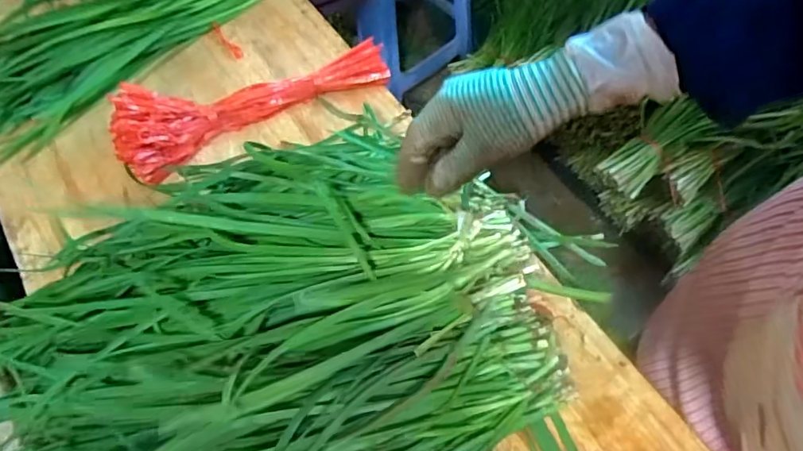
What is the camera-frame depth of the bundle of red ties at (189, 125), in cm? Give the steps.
Edge pixels: (108, 128), (390, 76)
True size across the view ≈ 32.9 cm
Size in pixels = sqrt((390 - 108)^2 + (128 - 76)^2) = 287 px
Focal length ≈ 530 px
Depth = focal length * true size / size in pixels = 530 * 32.9 / 287 = 60.8 cm
